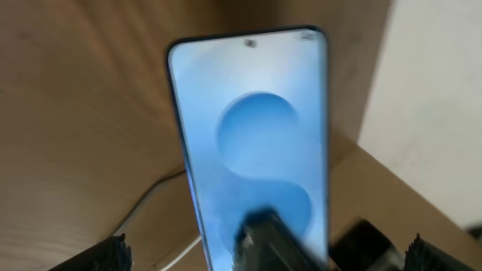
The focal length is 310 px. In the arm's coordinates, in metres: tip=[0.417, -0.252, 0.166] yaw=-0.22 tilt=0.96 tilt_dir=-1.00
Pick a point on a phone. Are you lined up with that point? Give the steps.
Phone: pixel (248, 78)
Spot straight below the gripper: (31, 5)
Error right in the picture ≈ 0.049 m
Error up in the picture ≈ -0.009 m
Picture right, in the arm's axes = (cos(yaw), sin(yaw)) = (cos(-0.22), sin(-0.22)) = (0.976, -0.218)
Picture up, in the arm's axes = (-sin(yaw), cos(yaw)) = (0.218, 0.976)
Move = error right · picture right + error up · picture up = 0.049 · (0.976, -0.218) + (-0.009) · (0.218, 0.976) = (0.046, -0.019) m
Goal = tip + move = (0.417, -0.252) + (0.046, -0.019) = (0.463, -0.271) m
Distance to move = √(0.046² + (-0.019)²) = 0.050 m
Lined up (within 0.02 m)? 0.050 ≥ 0.02, so no
